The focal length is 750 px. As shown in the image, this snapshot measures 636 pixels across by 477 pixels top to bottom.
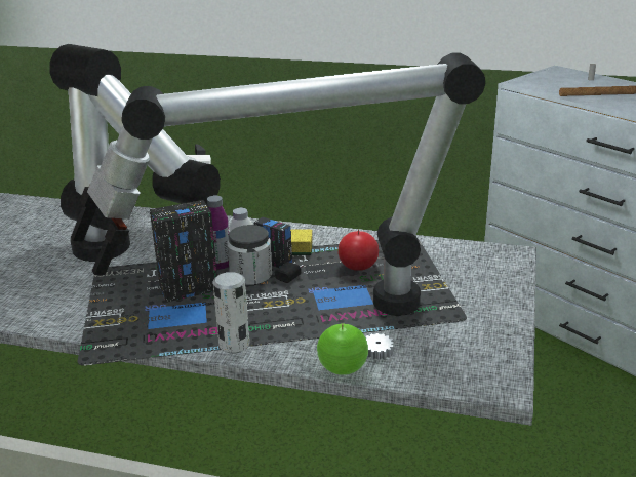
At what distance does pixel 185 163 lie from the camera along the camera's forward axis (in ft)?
4.927

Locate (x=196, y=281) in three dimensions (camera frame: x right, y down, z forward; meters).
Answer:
(-0.232, 0.082, 1.444)

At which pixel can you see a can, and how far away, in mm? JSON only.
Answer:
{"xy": [231, 312], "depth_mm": 1248}

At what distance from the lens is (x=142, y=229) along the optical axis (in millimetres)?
1719

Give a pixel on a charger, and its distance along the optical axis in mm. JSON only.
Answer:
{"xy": [287, 272], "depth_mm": 1482}

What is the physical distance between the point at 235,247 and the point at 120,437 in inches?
38.99

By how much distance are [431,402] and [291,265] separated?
44.2 cm

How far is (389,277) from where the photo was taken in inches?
53.85

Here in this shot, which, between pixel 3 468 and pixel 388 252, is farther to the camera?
pixel 388 252

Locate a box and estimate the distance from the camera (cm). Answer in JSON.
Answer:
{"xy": [184, 249], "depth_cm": 140.5}

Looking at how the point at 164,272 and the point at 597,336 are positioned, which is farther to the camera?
the point at 597,336

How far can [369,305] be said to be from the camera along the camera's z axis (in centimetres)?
141.5

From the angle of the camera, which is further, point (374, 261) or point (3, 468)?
point (374, 261)

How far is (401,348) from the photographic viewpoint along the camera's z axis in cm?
129.7

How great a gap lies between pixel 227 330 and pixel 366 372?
0.242 meters

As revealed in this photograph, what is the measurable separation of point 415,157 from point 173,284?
20.30 inches

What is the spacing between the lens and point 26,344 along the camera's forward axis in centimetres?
136.7

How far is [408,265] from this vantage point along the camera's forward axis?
133.8cm

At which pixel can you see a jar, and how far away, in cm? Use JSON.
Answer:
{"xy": [250, 253], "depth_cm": 144.7}

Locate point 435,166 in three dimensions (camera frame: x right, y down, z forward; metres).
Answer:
(0.198, -0.121, 1.267)

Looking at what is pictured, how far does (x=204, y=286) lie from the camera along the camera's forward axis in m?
1.456
